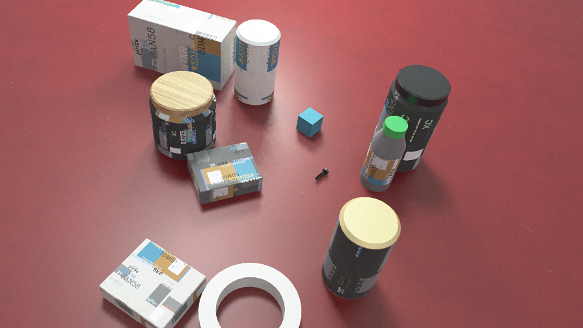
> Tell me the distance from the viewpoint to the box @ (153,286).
525 mm
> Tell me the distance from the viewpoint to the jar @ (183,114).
617 mm
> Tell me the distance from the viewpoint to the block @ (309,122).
727 mm
